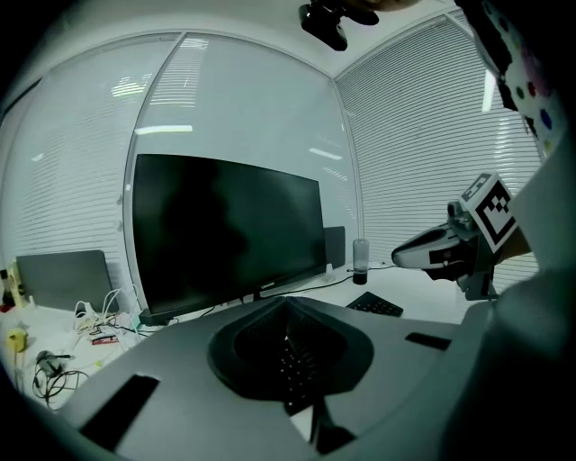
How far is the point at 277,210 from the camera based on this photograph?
16.69 inches

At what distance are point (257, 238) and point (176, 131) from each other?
22.05 inches

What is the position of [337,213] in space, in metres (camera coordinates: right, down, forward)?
(0.315, -0.104, 0.807)

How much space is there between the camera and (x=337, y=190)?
31.53 inches

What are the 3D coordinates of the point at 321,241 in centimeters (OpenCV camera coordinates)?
(14.8, 4.8, 56.7)

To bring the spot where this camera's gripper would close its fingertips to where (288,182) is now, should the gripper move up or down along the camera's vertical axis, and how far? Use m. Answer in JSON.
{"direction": "up", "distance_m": 0.223}

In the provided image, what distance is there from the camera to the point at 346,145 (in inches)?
33.80

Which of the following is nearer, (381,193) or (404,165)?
(404,165)

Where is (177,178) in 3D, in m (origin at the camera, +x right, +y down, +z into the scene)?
(-0.247, -0.117, 0.246)

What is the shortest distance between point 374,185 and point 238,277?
95.1 cm

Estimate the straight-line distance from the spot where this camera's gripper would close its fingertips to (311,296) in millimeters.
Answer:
441

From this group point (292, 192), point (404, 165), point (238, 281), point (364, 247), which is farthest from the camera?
point (404, 165)

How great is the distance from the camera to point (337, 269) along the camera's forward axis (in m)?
0.744

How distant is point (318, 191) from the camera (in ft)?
1.862

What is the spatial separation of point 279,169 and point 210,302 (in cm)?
59.3

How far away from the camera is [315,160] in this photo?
2.359ft

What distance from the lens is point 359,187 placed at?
2.889ft

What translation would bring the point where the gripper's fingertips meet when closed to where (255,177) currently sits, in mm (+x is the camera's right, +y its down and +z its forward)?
(-102, -208, 266)

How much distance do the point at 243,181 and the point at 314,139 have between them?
2.038 feet

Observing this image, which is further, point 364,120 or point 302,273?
point 364,120

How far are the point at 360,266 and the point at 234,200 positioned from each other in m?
0.560

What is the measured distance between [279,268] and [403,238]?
2.474ft

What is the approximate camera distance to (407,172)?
598mm

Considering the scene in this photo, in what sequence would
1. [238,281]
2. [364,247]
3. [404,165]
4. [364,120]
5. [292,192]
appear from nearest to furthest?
[238,281], [292,192], [364,247], [404,165], [364,120]

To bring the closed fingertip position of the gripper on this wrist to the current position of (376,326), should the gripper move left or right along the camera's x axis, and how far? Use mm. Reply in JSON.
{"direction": "right", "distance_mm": 31}

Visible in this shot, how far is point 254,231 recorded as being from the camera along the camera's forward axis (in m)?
0.368
